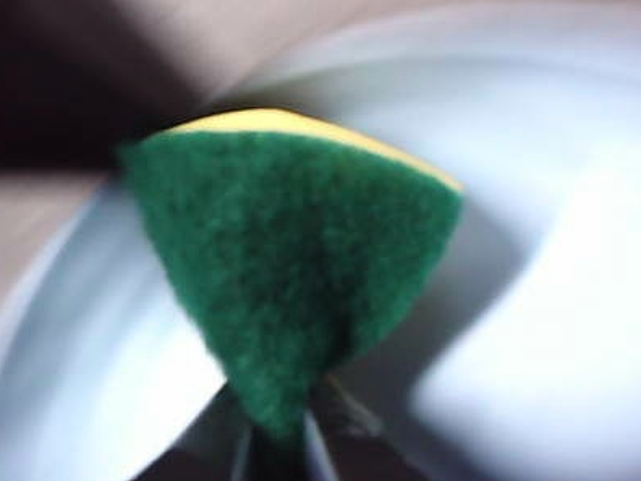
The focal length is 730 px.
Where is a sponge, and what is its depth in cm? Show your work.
Location: (298, 232)
Edge pixels: (168, 131), (387, 331)
Apparent size = √((387 - 168)² + (331 - 131)²) = 297 px
Physical size ≈ 5.3 cm
Depth = focal length · physical size / apparent size = 730 · 5.3 / 297 = 13.0 cm
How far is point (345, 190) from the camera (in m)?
0.13
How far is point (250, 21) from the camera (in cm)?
37.8
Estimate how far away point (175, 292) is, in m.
0.12
